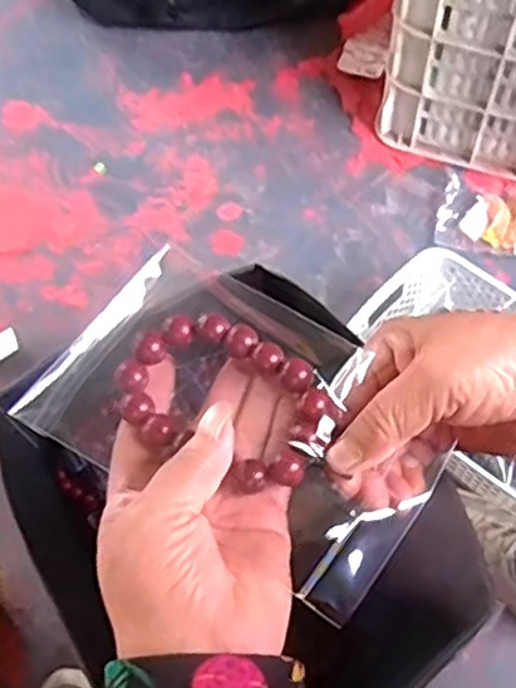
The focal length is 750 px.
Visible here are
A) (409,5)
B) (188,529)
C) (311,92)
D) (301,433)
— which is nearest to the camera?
(188,529)

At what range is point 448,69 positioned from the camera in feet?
3.066

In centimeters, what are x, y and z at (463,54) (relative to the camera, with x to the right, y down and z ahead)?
(24.3, -33.4, 90.9)

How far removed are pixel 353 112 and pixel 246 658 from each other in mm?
963

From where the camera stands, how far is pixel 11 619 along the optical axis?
76.9cm

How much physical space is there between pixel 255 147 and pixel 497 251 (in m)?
0.362

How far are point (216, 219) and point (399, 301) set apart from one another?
28.7 centimetres

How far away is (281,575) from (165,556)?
5.4 centimetres

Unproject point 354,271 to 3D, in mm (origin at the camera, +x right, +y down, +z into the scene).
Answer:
(124, -89, 964)

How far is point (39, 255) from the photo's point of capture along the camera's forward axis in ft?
3.287

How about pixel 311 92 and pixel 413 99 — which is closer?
pixel 413 99

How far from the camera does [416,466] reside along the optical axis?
0.348 meters

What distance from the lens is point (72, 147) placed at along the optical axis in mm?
1090

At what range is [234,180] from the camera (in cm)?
105.1

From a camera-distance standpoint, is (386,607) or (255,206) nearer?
(386,607)

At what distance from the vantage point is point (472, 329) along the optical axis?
297 millimetres

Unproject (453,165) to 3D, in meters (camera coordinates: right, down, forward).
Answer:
(0.269, -0.241, 1.045)

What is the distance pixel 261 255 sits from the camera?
97.9 centimetres

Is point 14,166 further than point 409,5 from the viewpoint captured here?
Yes

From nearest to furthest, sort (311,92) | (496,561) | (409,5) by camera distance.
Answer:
(496,561), (409,5), (311,92)

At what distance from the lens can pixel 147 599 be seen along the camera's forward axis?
0.260 meters

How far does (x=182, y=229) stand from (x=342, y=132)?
0.268 m

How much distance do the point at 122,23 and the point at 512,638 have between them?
101.4 cm
